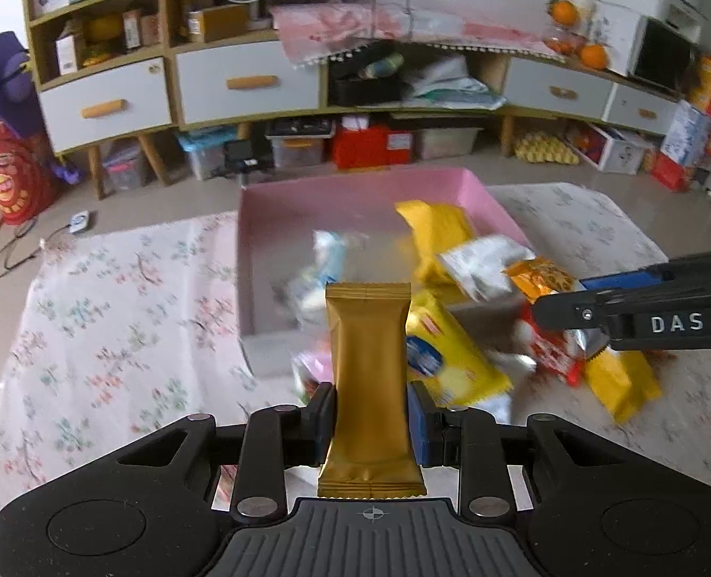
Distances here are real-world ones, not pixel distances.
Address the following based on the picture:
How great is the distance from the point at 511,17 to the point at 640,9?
49.2cm

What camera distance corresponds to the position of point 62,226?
89.9 cm

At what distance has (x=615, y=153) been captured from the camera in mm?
1231

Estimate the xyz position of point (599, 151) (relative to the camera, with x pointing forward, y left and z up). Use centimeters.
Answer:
(126.3, -94.4, 54.3)

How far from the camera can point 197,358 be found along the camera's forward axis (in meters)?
0.289

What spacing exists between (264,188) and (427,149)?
0.899 metres

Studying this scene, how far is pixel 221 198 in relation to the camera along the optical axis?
3.269ft

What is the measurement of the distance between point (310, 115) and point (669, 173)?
59.33 inches

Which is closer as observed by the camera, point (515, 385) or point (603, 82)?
point (515, 385)

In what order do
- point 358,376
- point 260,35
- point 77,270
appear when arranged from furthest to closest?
1. point 260,35
2. point 77,270
3. point 358,376

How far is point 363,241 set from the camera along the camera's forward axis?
0.331m

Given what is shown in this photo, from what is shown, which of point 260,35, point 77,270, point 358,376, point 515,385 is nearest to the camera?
point 358,376

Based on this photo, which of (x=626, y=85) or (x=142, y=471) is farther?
(x=626, y=85)

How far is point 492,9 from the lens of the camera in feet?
3.460

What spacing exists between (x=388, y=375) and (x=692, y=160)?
6.137ft

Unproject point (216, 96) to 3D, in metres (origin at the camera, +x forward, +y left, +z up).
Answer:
(0.865, 0.353, 0.479)

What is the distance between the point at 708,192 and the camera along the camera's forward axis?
1342mm

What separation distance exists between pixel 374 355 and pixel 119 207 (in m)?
1.092

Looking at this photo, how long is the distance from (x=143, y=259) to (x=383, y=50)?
82.2 cm

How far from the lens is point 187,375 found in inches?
10.92

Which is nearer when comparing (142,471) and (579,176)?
(142,471)

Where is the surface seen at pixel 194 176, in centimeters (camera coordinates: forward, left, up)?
(106.2, 47.2, 32.7)

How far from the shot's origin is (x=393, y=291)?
0.168 meters
